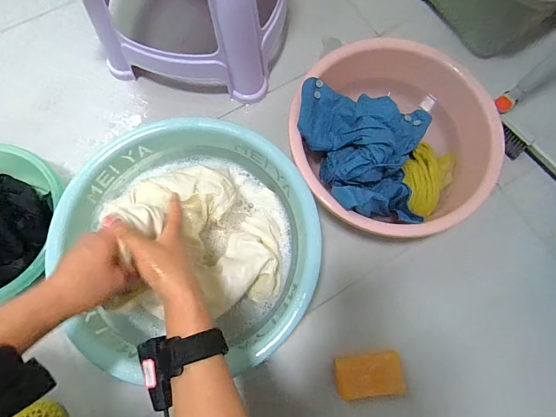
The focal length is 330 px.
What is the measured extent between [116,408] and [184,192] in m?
0.361

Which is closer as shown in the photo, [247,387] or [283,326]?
[283,326]

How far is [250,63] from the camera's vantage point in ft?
1.981

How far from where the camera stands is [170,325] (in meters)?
0.330

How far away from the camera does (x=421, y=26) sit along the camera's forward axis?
78.9 cm

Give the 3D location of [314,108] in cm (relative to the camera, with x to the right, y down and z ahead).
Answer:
(5.9, -16.0, 53.5)

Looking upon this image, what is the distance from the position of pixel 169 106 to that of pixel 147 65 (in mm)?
82

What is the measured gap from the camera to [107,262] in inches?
13.54

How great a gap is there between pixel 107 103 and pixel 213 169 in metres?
0.275

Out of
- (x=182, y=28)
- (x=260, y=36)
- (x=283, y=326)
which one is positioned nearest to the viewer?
(x=283, y=326)

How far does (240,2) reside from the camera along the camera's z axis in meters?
0.501

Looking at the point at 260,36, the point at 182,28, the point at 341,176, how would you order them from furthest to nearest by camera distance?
the point at 182,28 > the point at 260,36 > the point at 341,176

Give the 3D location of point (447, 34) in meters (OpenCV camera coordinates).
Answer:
(0.384, -0.393, 0.751)

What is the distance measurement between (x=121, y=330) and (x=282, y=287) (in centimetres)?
24.3

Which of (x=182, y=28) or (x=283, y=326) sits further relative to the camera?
(x=182, y=28)

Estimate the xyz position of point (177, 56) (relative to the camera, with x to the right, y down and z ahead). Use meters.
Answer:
(-0.175, -0.267, 0.587)

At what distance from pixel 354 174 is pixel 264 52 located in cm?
29.9

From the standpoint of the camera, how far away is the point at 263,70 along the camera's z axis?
0.639m

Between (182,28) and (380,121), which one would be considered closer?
(380,121)

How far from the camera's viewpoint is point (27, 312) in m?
0.280

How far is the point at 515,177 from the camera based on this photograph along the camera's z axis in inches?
25.26

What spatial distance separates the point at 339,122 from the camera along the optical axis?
0.548m

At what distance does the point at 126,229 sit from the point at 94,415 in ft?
1.233
